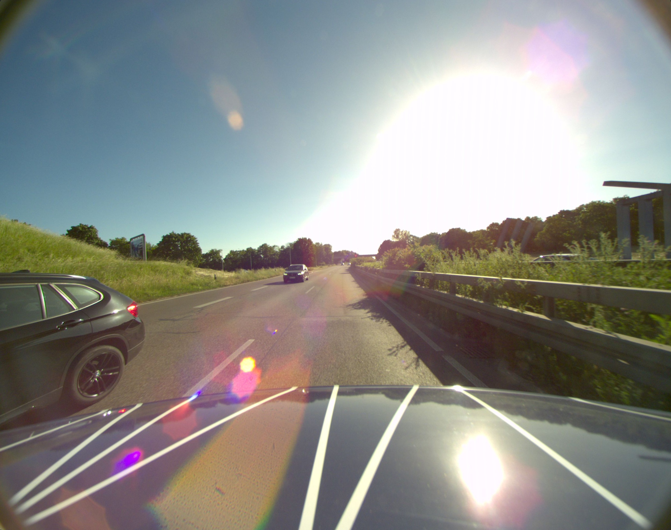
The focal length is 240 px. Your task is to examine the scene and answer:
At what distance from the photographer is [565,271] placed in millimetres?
4839

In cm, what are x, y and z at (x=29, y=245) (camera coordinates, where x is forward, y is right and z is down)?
(1729, -2256, -163)

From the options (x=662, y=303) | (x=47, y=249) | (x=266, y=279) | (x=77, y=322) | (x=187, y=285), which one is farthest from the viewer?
(x=266, y=279)

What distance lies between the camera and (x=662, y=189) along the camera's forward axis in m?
34.8

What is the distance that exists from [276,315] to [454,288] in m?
5.55

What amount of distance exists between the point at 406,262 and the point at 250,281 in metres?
17.7

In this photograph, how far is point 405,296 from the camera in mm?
8778

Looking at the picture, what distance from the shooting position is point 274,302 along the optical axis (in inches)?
412

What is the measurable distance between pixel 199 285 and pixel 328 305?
1175 centimetres

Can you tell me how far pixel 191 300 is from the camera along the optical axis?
11845 millimetres

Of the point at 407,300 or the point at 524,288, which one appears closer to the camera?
the point at 524,288

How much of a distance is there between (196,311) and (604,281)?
36.3ft

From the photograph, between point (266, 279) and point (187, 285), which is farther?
point (266, 279)

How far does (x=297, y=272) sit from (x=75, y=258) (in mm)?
17576

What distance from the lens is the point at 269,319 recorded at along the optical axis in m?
7.28

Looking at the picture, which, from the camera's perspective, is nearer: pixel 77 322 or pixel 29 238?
pixel 77 322

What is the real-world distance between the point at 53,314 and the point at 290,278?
58.1 feet

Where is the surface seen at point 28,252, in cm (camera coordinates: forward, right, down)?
(1606, -2104, -104)

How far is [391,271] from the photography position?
11801 millimetres

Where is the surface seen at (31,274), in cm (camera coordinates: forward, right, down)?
(1094, -1415, 33)

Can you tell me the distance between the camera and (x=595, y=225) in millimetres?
68603

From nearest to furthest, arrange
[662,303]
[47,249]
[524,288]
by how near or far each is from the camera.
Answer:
[662,303] → [524,288] → [47,249]

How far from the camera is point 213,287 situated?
1720cm
